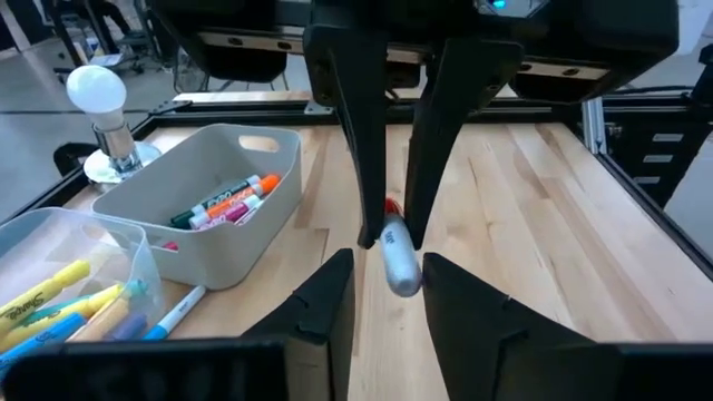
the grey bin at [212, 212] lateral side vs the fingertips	left
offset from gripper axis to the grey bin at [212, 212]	left: 18.2 cm; down: 9.6 cm
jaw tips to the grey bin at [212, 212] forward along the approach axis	29.0 cm
